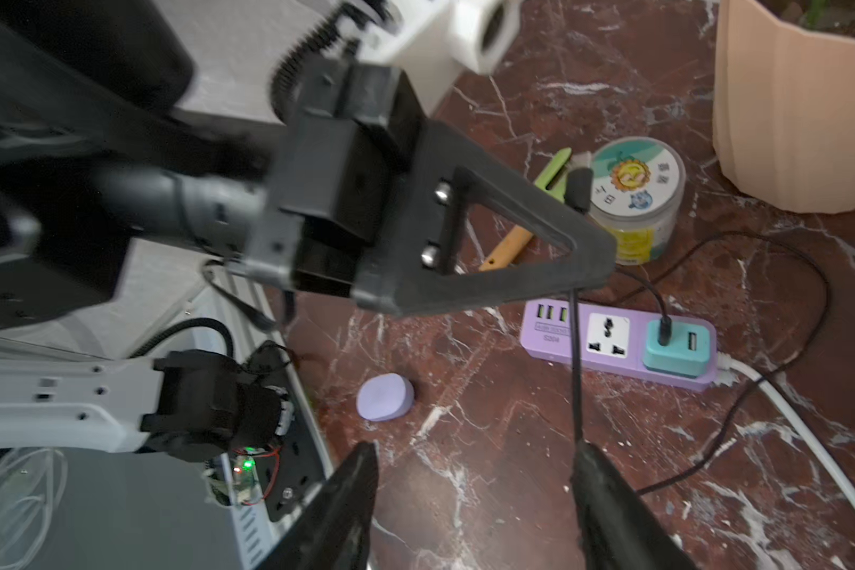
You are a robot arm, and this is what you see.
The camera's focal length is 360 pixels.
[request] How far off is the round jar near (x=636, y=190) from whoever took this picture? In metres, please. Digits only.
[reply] 0.305
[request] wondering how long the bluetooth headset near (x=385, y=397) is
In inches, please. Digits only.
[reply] 2.5
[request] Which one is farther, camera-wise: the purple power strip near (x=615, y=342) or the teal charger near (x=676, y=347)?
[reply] purple power strip
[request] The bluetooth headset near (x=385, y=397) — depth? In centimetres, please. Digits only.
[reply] 37.6
